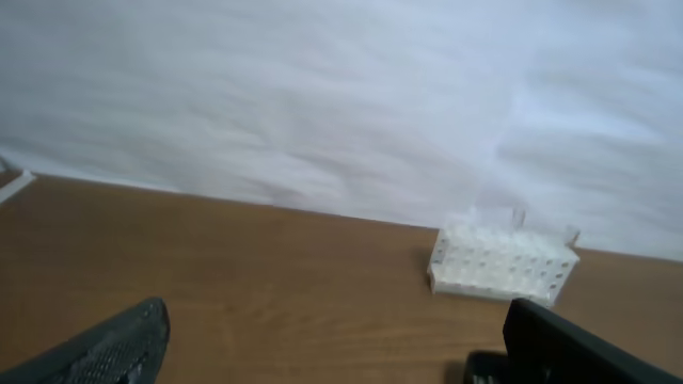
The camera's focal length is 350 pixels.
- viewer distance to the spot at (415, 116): 575 millimeters
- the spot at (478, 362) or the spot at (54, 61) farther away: the spot at (54, 61)
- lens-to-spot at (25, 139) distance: 614 millimeters
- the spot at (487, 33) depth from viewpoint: 519 millimeters
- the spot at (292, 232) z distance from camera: 583 millimeters
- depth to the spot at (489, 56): 532 millimeters
